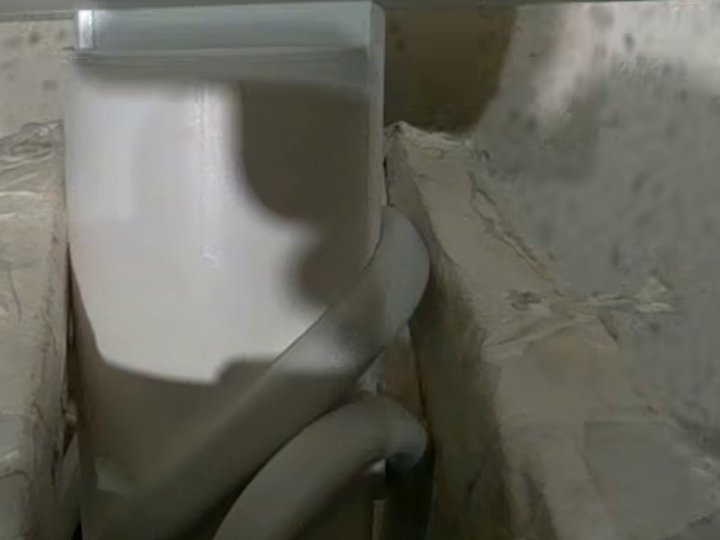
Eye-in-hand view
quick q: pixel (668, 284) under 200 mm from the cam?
no
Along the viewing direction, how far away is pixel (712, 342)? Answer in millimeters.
The depth is 245 mm.
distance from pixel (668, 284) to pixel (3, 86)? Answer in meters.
About 0.162 m.
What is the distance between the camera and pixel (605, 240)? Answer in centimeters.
The depth is 23.4 cm.
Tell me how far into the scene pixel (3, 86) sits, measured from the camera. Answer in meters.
I'd estimate 0.204 m.
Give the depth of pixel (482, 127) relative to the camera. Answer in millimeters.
Pixel (482, 127) sits about 222 mm away.
